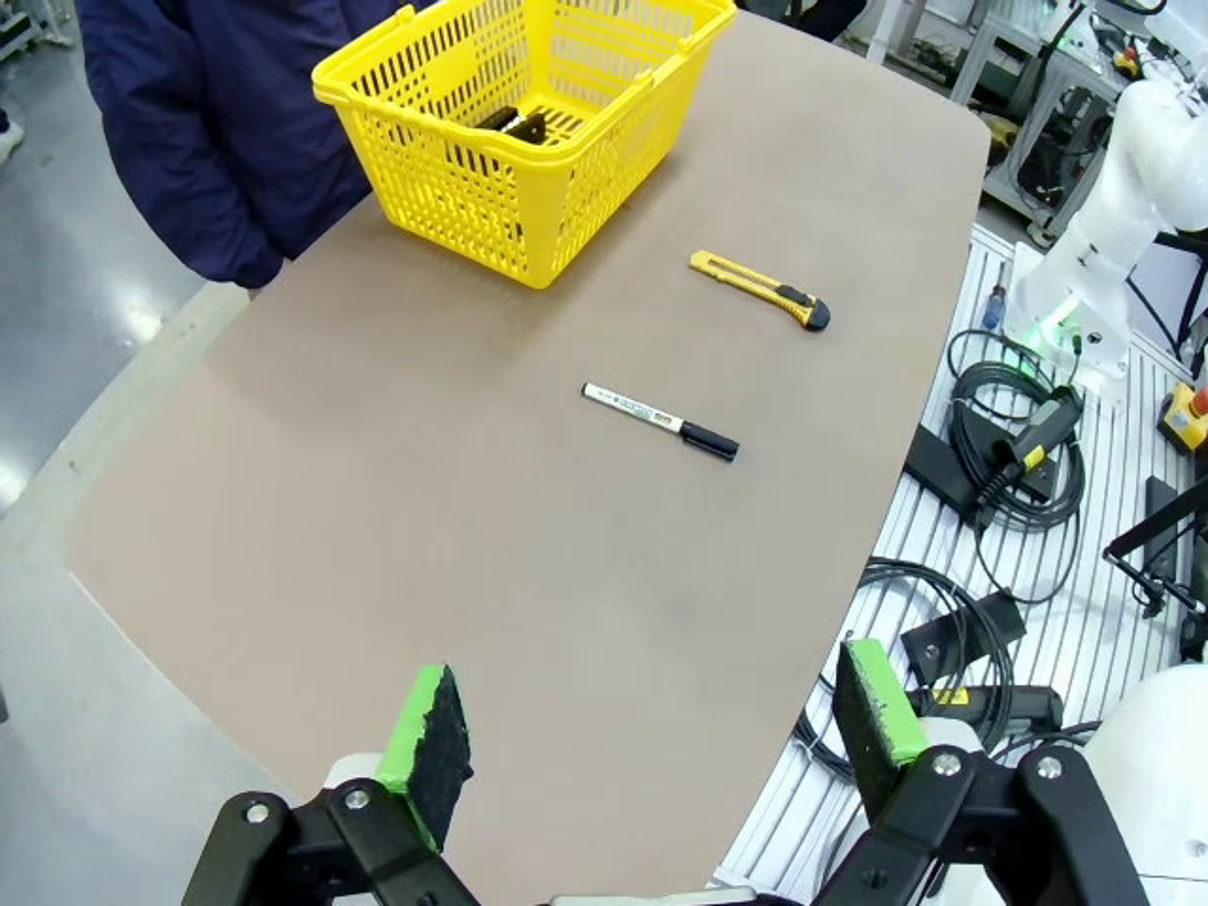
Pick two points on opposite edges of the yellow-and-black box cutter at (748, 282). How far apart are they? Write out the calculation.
Real size ~ 14.3 cm
Edge pixels: (694, 255), (827, 322)
Apparent size = sqrt((827 - 694)**2 + (322 - 255)**2) = 149 px
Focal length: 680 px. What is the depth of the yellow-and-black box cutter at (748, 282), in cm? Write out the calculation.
Depth = focal length * real size / apparent size = 680 * 14.3 / 149 = 65.3 cm
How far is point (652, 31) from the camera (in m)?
0.625
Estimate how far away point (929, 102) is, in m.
0.860
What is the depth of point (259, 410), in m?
0.538
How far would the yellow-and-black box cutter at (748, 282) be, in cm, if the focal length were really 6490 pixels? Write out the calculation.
Depth = focal length * real size / apparent size = 6490 * 14.3 / 149 = 622.9 cm
